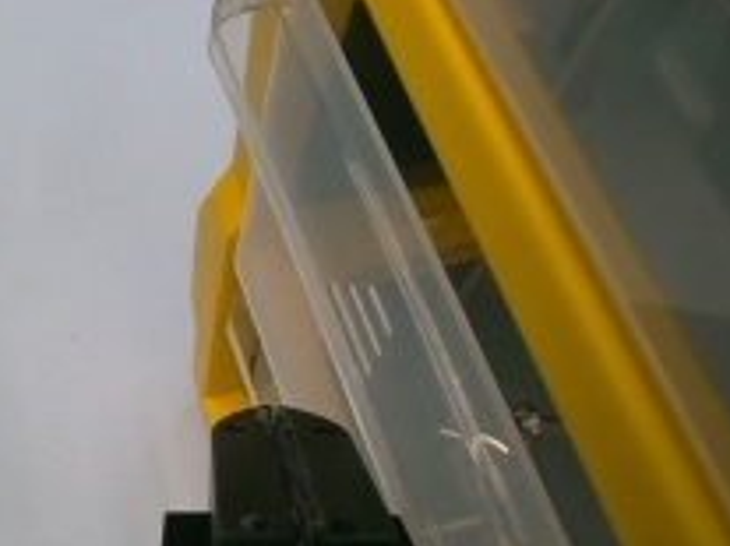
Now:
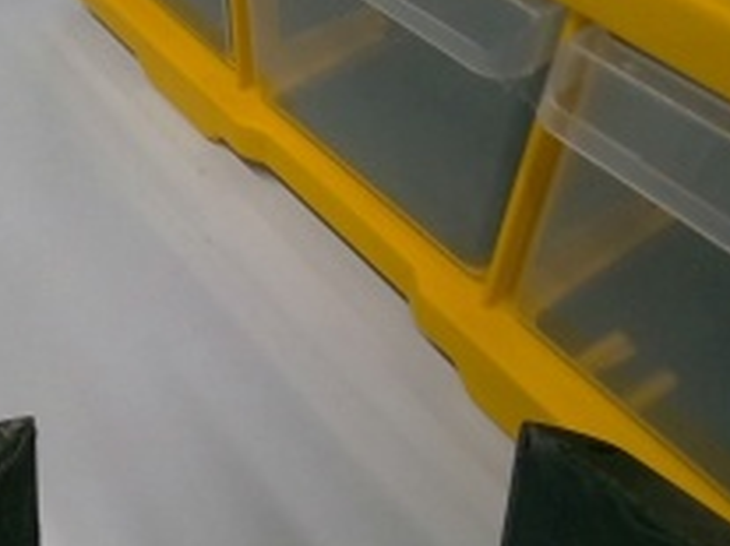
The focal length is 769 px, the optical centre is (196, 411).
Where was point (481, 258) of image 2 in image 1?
out of view
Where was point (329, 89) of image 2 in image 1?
out of view
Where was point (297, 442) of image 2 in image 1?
out of view
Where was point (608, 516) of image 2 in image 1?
on the gripper
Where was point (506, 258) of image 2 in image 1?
out of view
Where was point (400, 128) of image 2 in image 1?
out of view
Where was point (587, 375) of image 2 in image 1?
out of view
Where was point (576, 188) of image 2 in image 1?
out of view
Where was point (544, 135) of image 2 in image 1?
out of view
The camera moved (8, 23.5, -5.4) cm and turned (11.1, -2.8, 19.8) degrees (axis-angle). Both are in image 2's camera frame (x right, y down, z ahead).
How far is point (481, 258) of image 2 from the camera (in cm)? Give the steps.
In image 1: out of view, so can't triangulate
Depth ≈ 20.8 cm
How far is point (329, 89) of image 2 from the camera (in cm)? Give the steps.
In image 1: out of view, so can't triangulate
Depth ≈ 22.6 cm
